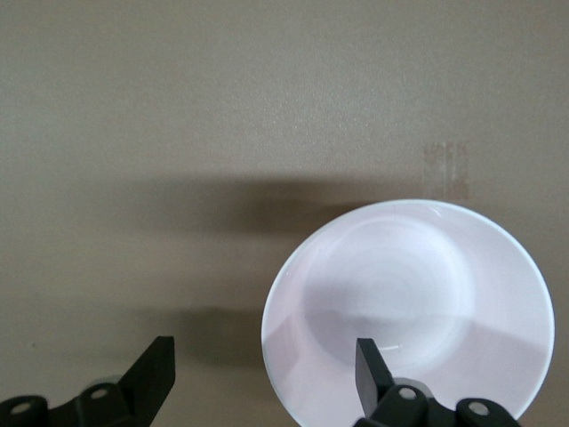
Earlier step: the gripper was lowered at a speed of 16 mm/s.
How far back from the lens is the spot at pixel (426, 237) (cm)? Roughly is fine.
18
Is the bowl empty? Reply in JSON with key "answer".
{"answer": "yes"}
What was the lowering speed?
16 mm/s
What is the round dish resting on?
The round dish is resting on a plain beige-grey surface.
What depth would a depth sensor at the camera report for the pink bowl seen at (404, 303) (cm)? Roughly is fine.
19
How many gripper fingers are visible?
Two fingers
